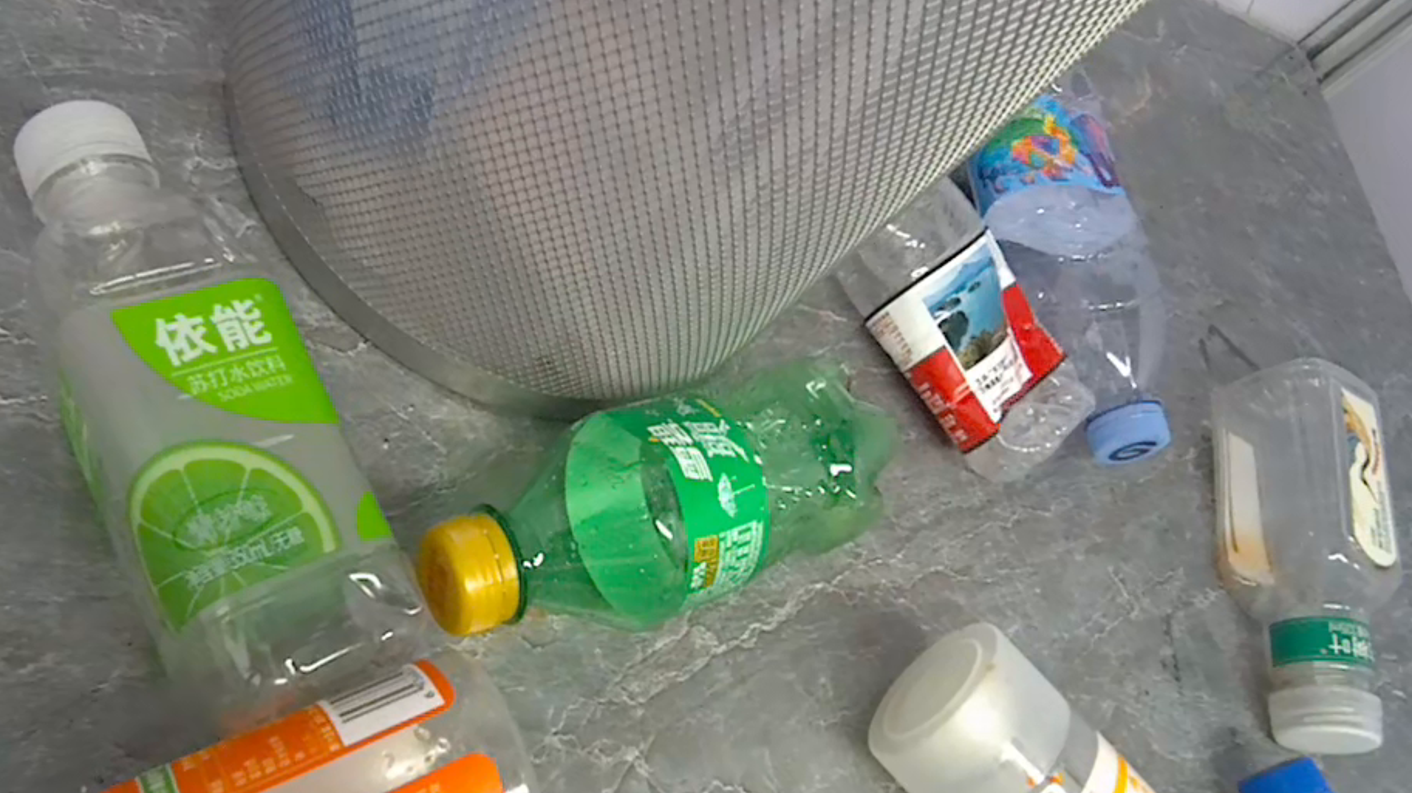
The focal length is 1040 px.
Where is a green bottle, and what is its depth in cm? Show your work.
Location: (685, 487)
Opposite edges: (616, 409), (700, 603)
Size in the image = sqrt((700 - 616)^2 + (603 - 409)^2) = 211 px
Actual size ≈ 5.8 cm
Depth = focal length * actual size / size in the image = 1040 * 5.8 / 211 = 28.6 cm
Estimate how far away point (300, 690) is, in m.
0.236
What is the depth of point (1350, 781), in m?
0.478
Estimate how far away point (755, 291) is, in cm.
30.2
